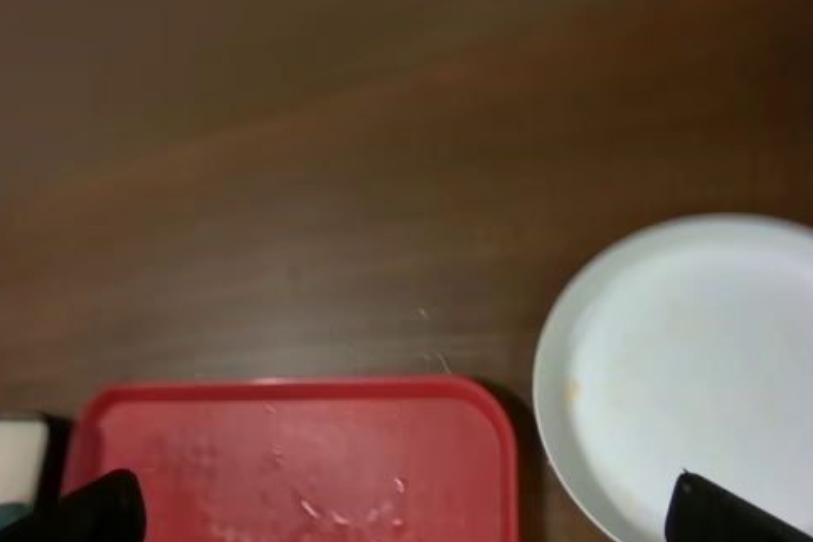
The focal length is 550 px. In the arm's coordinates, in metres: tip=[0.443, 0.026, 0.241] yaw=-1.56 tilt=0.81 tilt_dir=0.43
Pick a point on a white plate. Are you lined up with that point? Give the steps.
White plate: pixel (748, 384)
Going straight down, the gripper lands at: (571, 474)
Error right in the picture: about 0.090 m
Error up in the picture: about 0.045 m
Picture right, in the arm's axes = (cos(yaw), sin(yaw)) = (cos(-1.56), sin(-1.56)) = (0.011, -1.000)
Picture up, in the arm's axes = (-sin(yaw), cos(yaw)) = (1.000, 0.011)
Move = error right * picture right + error up * picture up = 0.090 * (0.011, -1.000) + 0.045 * (1.000, 0.011) = (0.046, -0.090) m
Target = tip + move = (0.443, 0.026) + (0.046, -0.090) = (0.489, -0.064) m
Length of the move = sqrt(0.046^2 + (-0.090)^2) = 0.101 m
Lined up (within 0.02 m)? 0.101 >= 0.02, so no
